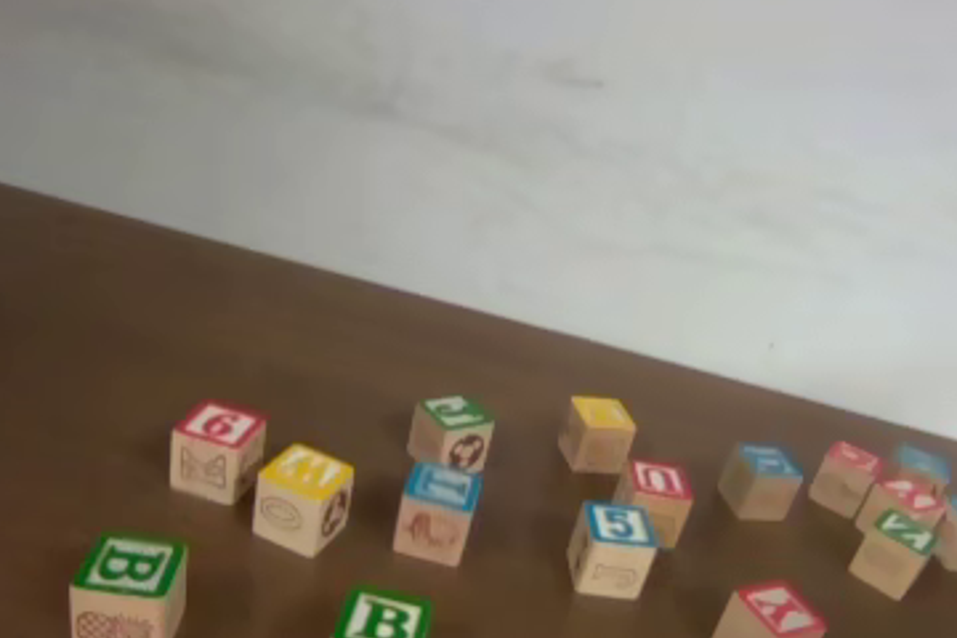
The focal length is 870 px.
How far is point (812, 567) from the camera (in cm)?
45.2
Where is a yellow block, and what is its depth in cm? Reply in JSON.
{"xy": [301, 471], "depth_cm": 36.0}
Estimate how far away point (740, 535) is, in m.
0.461
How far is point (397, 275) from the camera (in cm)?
62.1
